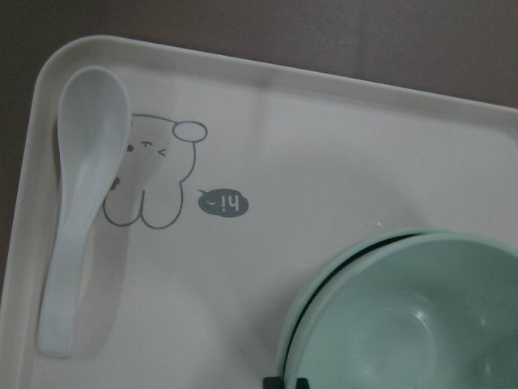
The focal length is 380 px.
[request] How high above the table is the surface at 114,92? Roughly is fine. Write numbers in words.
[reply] two centimetres
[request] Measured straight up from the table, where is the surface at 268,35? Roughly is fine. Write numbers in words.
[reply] zero centimetres
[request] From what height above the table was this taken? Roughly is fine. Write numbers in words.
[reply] twenty-two centimetres
